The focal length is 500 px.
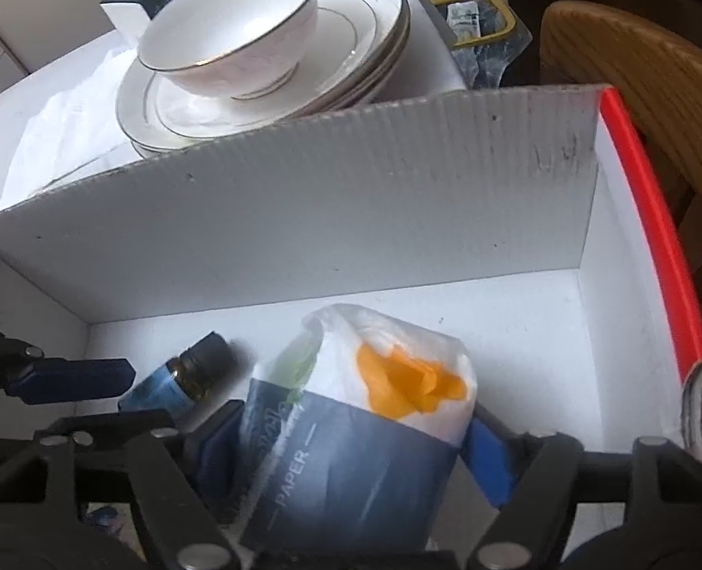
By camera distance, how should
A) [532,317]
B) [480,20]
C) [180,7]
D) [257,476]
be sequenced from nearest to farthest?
1. [257,476]
2. [532,317]
3. [180,7]
4. [480,20]

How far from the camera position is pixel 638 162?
0.373ft

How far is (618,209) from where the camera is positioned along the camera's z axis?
0.131 m

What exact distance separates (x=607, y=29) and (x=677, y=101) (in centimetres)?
6.7

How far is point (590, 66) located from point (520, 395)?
239 mm

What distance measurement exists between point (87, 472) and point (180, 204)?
0.124 metres

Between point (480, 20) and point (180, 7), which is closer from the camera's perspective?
point (180, 7)

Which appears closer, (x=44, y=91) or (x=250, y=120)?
(x=250, y=120)

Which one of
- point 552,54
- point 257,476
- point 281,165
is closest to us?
point 257,476

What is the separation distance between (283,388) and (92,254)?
0.143 meters

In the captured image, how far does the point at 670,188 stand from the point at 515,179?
19.8 centimetres

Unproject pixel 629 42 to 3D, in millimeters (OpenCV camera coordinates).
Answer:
(171, -150, 254)

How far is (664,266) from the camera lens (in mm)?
103

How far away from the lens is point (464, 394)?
4.82 inches

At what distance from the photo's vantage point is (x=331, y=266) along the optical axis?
219 mm

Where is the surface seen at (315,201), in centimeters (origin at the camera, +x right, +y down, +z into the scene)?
(-1.3, -3.0, 18.2)

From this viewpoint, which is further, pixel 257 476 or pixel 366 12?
pixel 366 12

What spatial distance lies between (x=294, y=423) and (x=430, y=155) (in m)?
0.095

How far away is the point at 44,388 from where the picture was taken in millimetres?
167

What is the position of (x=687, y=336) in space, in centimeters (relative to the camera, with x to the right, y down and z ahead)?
(7.2, 1.1, 9.2)

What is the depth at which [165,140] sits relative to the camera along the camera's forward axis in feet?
0.912

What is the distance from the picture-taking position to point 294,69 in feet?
0.905

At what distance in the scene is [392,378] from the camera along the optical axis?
0.385 feet
